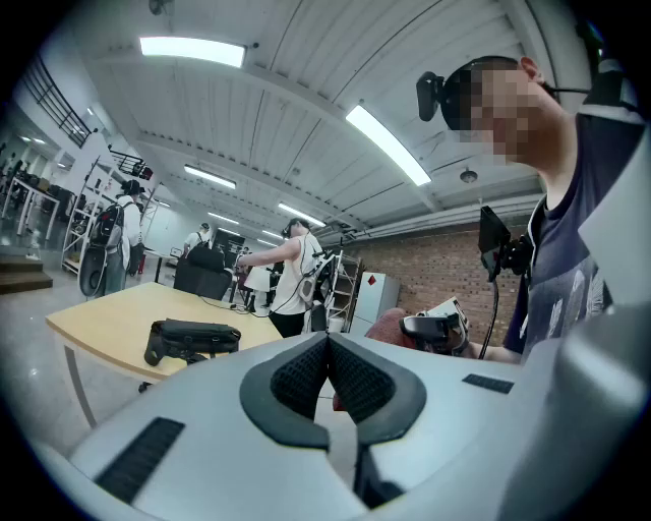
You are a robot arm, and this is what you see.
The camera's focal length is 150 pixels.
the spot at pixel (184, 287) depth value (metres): 1.05
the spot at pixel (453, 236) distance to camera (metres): 2.27
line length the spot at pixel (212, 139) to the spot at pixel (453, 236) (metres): 4.61
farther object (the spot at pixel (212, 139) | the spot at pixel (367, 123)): spot at pixel (212, 139)
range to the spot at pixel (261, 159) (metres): 2.40
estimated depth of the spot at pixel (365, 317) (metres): 2.62
